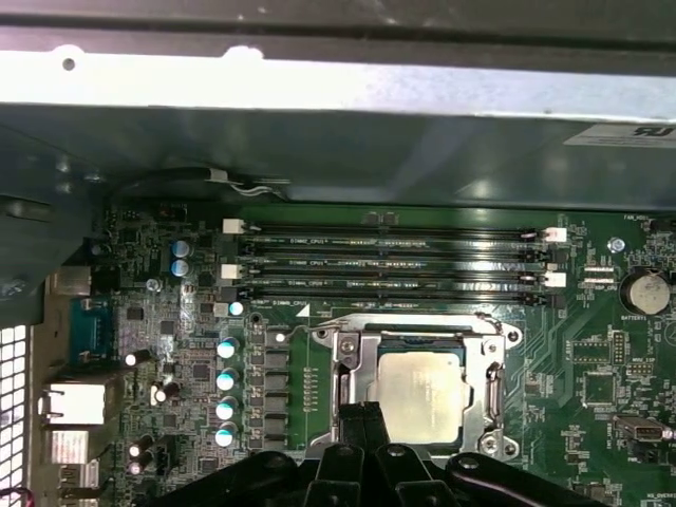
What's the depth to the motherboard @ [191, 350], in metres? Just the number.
0.202
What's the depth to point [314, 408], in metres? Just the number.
0.203
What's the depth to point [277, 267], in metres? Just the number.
0.201
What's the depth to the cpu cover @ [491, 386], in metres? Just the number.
0.199
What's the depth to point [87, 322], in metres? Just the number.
0.192
